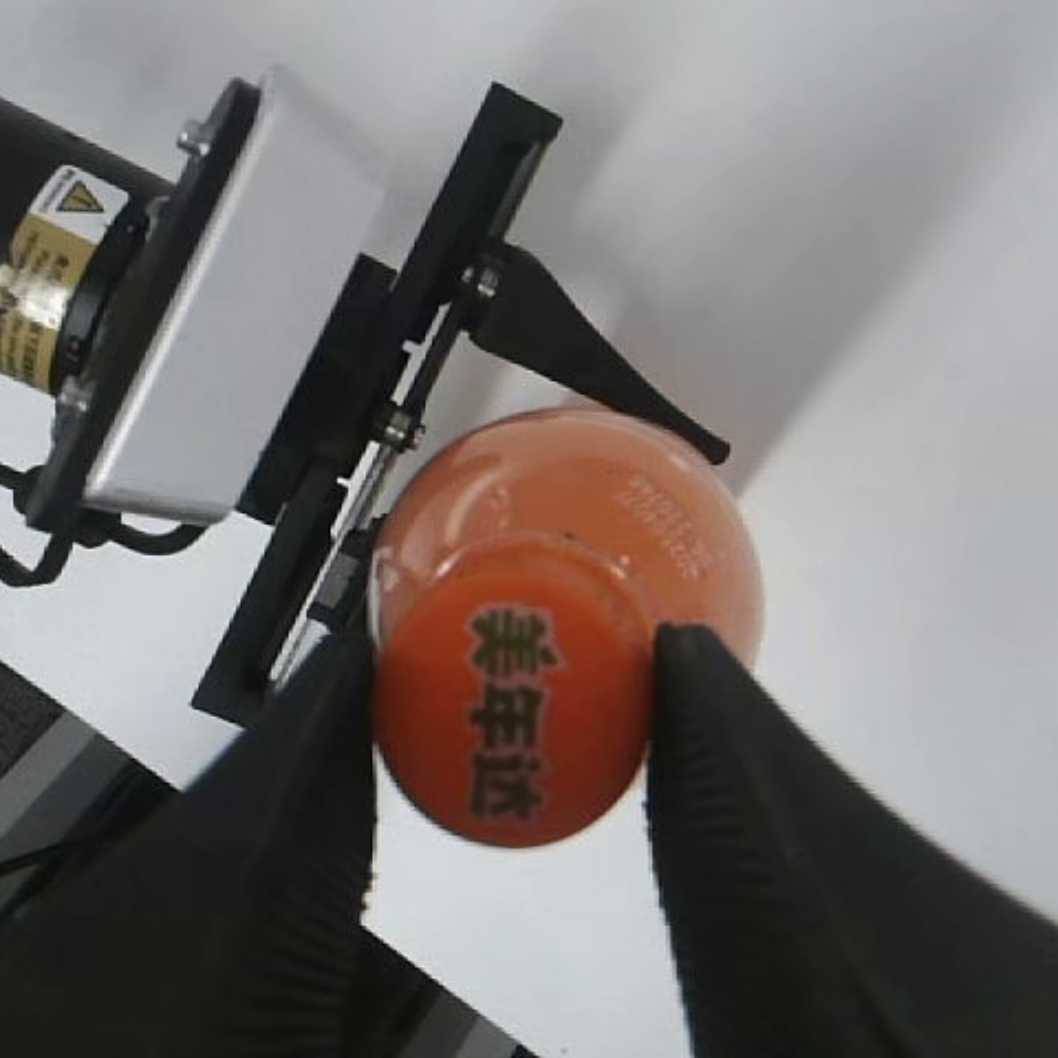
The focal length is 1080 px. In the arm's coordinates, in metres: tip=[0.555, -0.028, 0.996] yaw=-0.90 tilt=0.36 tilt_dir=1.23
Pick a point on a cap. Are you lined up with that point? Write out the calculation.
Cap: at (512, 715)
Going straight down, the gripper lands at: (516, 714)
Offset right in the image ≈ 0.001 m
Offset up in the image ≈ 0.003 m
Image right, in the arm's axes = (cos(yaw), sin(yaw)) = (cos(-0.90), sin(-0.90)) = (0.622, -0.783)
Image up, in the arm's axes = (-sin(yaw), cos(yaw)) = (0.783, 0.622)
Move = offset right × image right + offset up × image up = 0.001 × (0.622, -0.783) + 0.003 × (0.783, 0.622) = (0.003, 0.001) m
Target = tip + move = (0.555, -0.028) + (0.003, 0.001) = (0.558, -0.027) m
Distance to move = √(0.003² + 0.001²) = 0.003 m
Lined up (within 0.02 m)? 0.003 < 0.02, so yes
